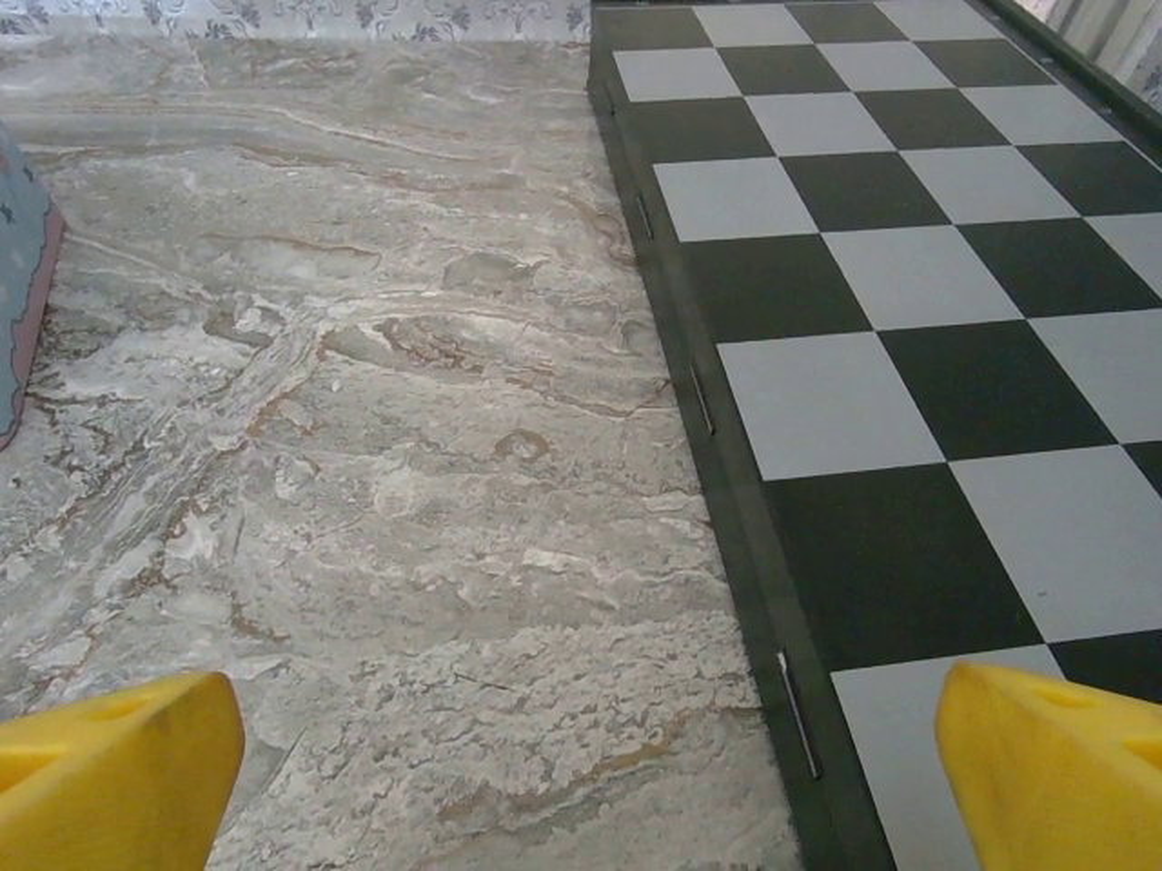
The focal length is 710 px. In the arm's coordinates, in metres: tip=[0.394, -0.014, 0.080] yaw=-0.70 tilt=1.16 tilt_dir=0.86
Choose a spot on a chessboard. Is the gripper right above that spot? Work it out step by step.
Chessboard: pixel (910, 327)
Going straight down, the gripper lands at: (585, 821)
Offset right in the picture ≈ 0.081 m
Offset up in the picture ≈ 0.100 m
Picture right, in the arm's axes = (cos(yaw), sin(yaw)) = (cos(-0.70), sin(-0.70)) = (0.765, -0.644)
Picture up, in the arm's axes = (-sin(yaw), cos(yaw)) = (0.644, 0.765)
Move = offset right × picture right + offset up × picture up = 0.081 × (0.765, -0.644) + 0.100 × (0.644, 0.765) = (0.126, 0.024) m
Goal = tip + move = (0.394, -0.014) + (0.126, 0.024) = (0.520, 0.010) m
Length of the move = √(0.126² + 0.024²) = 0.128 m
Lined up (within 0.02 m)? 0.128 ≥ 0.02, so no
